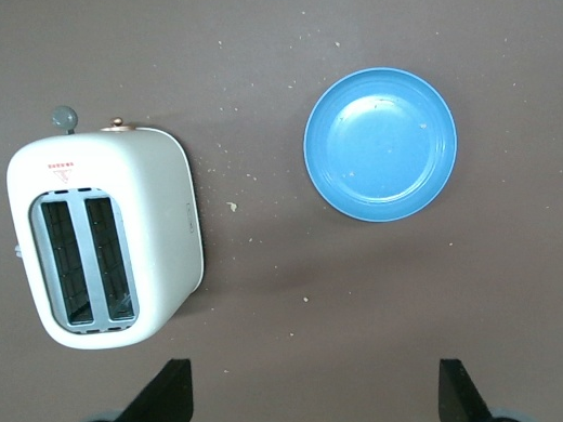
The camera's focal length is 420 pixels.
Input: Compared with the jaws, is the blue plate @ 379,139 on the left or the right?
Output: Right, that's it.
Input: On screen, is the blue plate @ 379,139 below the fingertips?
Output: No.
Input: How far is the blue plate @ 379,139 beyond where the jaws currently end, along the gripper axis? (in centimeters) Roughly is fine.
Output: It's 41cm.
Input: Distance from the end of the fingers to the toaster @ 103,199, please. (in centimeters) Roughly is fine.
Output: I'd put it at 36cm.
